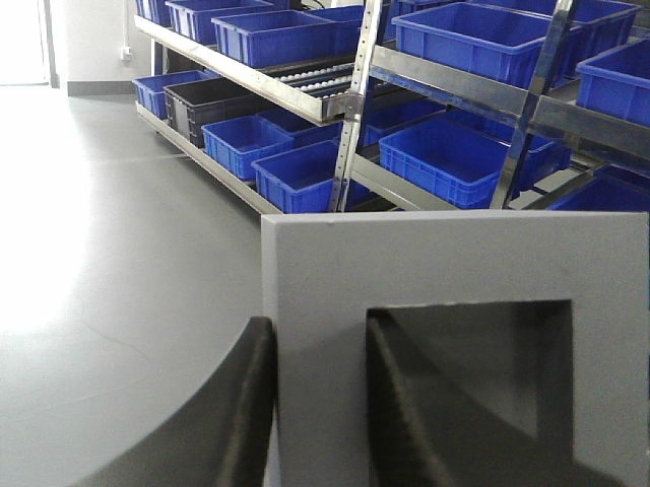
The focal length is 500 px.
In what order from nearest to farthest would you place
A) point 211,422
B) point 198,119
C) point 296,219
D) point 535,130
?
point 211,422 → point 296,219 → point 535,130 → point 198,119

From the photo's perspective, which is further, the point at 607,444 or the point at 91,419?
the point at 91,419

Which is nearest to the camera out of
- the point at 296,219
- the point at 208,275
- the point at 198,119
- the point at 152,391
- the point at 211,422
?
the point at 211,422

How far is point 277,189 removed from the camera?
2082mm

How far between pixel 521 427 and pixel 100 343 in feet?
5.595

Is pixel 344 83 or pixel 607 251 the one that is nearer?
pixel 607 251

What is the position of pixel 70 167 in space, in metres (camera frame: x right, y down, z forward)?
(-1.310, -0.287, 2.704)

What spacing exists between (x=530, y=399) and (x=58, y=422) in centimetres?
150.8

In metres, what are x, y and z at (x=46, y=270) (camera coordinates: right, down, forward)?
(-1.024, 0.187, 1.923)

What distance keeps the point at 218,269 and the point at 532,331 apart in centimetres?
199.5

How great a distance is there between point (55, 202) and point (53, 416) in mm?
1287

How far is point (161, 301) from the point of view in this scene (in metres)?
1.844

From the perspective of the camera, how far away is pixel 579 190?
1.442m

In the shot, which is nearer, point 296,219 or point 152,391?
point 296,219

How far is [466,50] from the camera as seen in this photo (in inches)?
56.36

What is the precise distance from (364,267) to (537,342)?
2.11 inches

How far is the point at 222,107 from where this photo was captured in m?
2.601

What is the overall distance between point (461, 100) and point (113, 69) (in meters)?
3.135

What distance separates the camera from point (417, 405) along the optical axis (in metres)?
0.079

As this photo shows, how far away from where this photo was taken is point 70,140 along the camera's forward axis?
9.898 ft

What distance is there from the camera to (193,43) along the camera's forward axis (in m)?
2.443

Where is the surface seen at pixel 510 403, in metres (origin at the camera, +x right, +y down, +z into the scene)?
(0.051, 0.047, 0.132)

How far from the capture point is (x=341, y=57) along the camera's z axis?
2.324m
